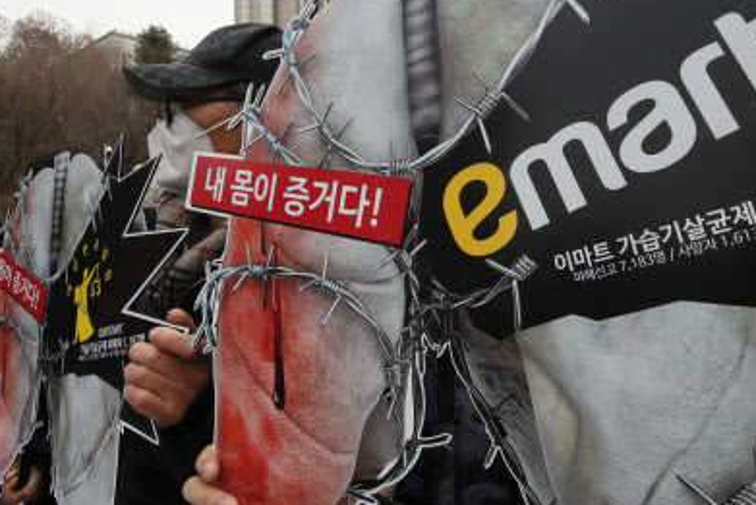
**If you measured straight from the red and white banner at pixel [302, 196] to the black star-shaped sign at pixel [107, 285] with a ruler, what would you get?**
It's about 39.8 cm.

**What is the longest measurement of the red and white banner at pixel [302, 196]?**
Somewhere around 18.3 cm.

**Which of the red and white banner at pixel [302, 196] and the black star-shaped sign at pixel [107, 285] is at the greater distance from the camera?**
The black star-shaped sign is farther.

